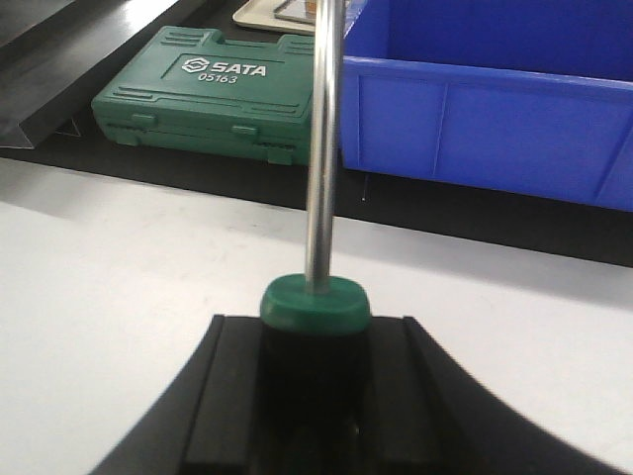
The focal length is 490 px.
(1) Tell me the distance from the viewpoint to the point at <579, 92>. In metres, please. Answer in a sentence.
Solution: The depth of the point at <579, 92> is 0.501 metres.
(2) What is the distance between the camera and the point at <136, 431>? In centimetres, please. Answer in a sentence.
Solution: In this image, the depth of the point at <136, 431> is roughly 7.3 centimetres.
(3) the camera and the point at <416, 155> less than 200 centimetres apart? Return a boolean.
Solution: True
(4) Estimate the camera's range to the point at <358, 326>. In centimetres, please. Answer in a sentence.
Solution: Looking through the camera, the point at <358, 326> is about 10.3 centimetres away.
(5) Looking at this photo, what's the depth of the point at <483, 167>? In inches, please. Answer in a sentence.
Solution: Measured from the camera, the point at <483, 167> is 24.2 inches away.
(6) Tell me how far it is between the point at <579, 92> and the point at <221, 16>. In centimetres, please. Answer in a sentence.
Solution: The Euclidean distance from the point at <579, 92> to the point at <221, 16> measures 79.5 centimetres.
